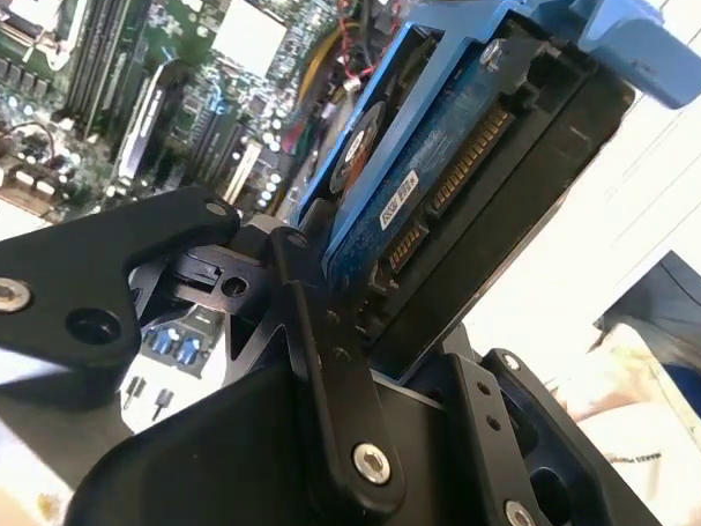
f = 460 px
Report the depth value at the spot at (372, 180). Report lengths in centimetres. About 12.1 cm from the camera.
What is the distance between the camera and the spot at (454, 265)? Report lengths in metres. Maybe 0.096 m.
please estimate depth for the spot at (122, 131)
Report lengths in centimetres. It's roughly 37.9 cm from the lens.
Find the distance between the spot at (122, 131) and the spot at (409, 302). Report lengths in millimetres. roughly 365 mm
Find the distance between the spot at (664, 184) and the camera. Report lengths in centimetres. It's about 42.7 cm away.
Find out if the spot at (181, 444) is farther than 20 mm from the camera Yes
